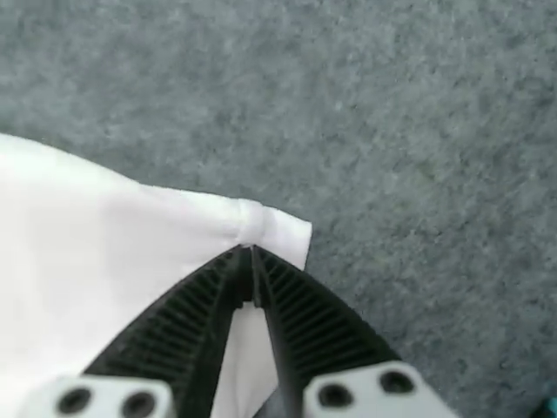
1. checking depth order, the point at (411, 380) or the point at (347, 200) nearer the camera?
the point at (411, 380)
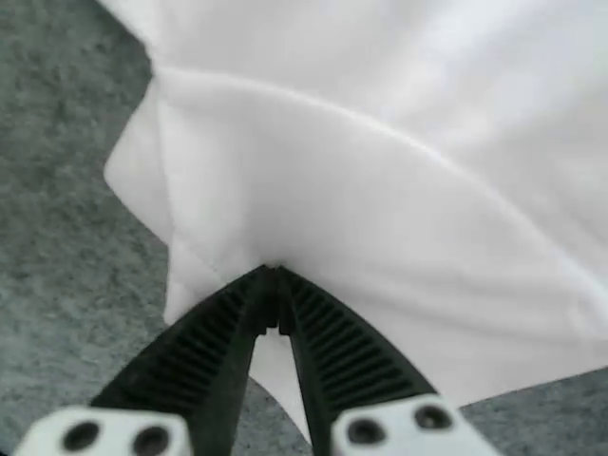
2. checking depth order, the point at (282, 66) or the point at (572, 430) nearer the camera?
the point at (282, 66)
